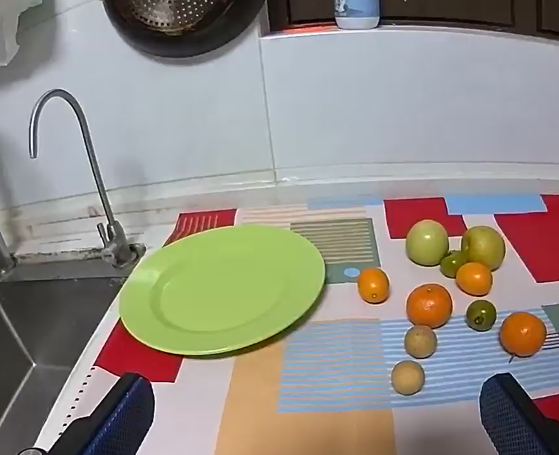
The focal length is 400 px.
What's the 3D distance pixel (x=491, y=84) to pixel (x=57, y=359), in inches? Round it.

33 in

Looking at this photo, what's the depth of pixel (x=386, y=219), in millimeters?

502 mm

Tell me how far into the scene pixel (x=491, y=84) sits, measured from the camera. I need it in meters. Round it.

0.46 m

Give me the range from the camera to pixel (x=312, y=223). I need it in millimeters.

514 mm

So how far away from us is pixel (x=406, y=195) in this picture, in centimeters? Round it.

53 cm

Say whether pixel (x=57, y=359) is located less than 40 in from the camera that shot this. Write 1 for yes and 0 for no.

1

